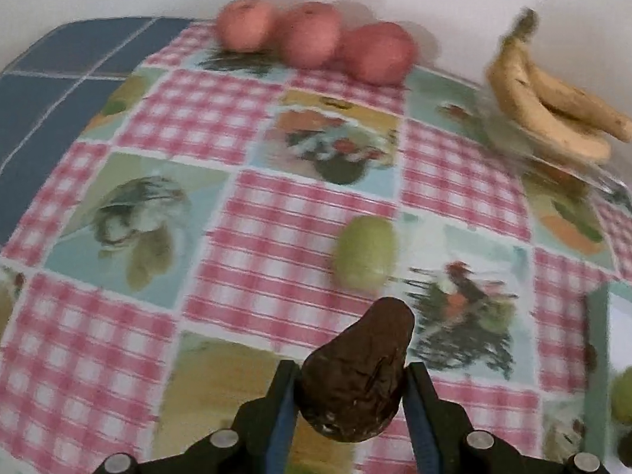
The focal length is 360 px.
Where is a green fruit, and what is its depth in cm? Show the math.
Pixel: (365, 250)
Endpoints: (359, 290), (371, 215)
Span in the image = √((371 - 359)² + (290 - 215)²) = 76 px
Real span ≈ 4.7 cm
Distance = focal length · real span / span in the image = 360 · 4.7 / 76 = 22.3 cm
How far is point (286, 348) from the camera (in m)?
0.21
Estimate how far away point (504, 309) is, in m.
0.26
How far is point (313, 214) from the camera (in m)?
0.26
